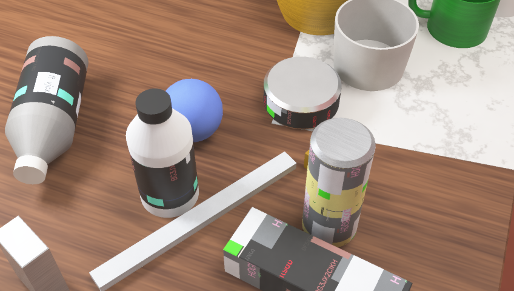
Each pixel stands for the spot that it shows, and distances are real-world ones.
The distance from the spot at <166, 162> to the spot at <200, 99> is 0.10 meters.
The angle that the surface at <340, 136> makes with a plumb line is 90 deg.
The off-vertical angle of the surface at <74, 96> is 19 deg.
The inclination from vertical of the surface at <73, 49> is 45 deg.
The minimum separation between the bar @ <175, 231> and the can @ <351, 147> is 0.05 meters.
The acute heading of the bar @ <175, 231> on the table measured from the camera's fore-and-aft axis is 52 deg.
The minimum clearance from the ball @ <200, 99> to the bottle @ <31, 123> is 0.09 meters.
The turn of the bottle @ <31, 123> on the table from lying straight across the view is 89 deg.
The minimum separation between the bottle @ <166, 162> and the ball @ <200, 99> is 0.02 meters.
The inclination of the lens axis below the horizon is 51 deg.
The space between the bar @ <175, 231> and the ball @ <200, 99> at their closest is 0.06 meters.
